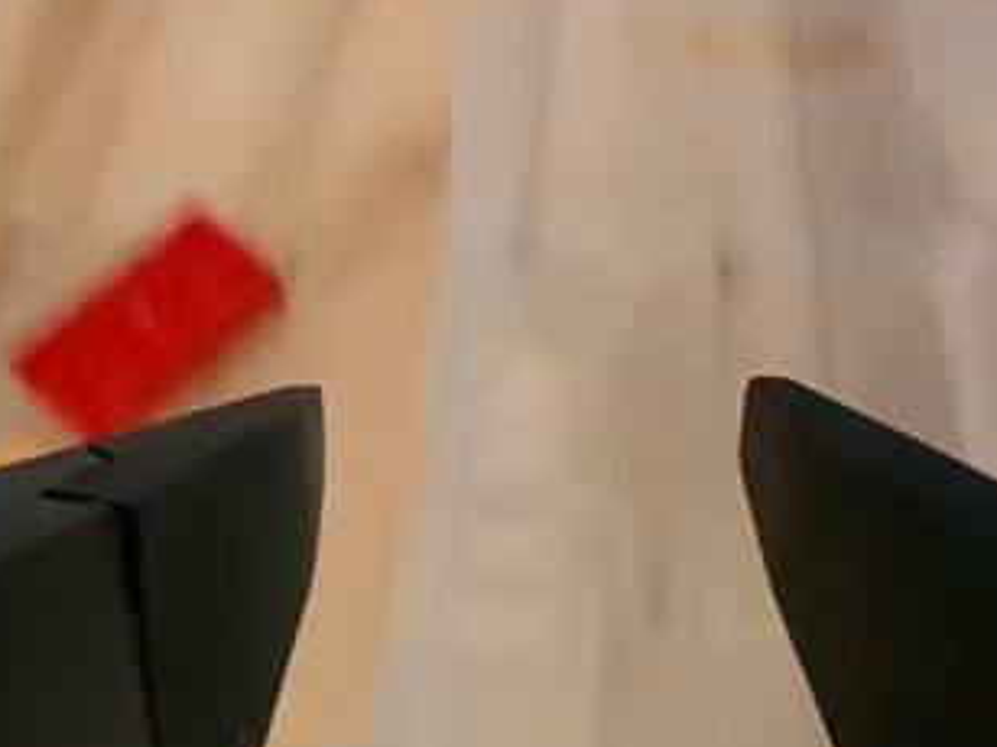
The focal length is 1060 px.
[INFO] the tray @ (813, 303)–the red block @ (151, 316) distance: 17 cm
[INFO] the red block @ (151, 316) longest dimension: 6 cm
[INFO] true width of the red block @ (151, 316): 3 cm
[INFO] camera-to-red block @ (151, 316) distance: 26 cm
